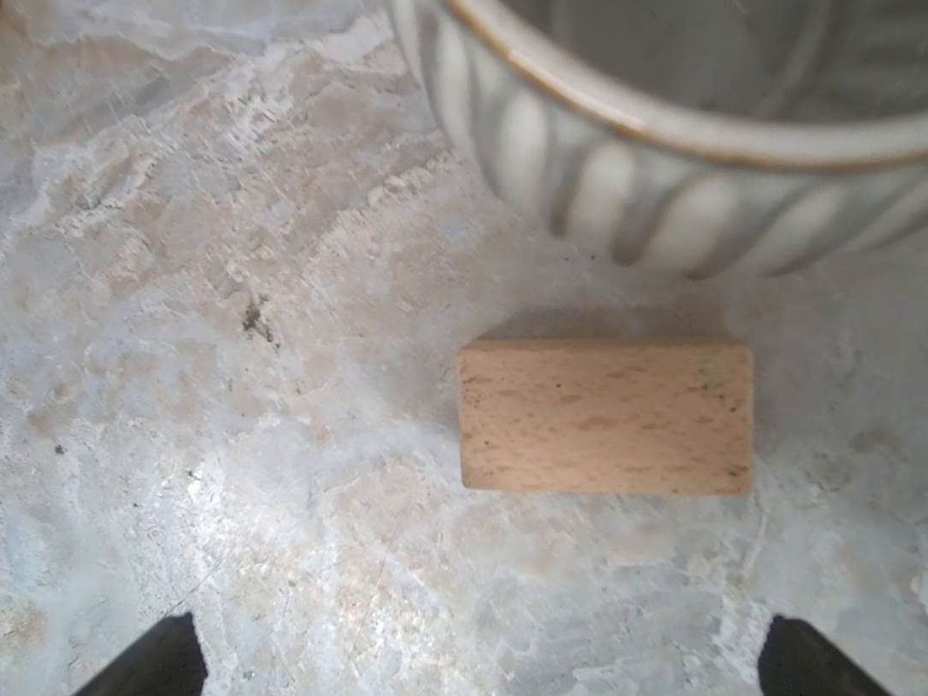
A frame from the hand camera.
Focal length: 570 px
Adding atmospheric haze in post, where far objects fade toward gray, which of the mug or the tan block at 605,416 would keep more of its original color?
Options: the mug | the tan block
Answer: the mug
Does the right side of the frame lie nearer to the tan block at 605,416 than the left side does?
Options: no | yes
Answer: yes
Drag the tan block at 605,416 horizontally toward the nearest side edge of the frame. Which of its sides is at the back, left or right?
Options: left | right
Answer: left
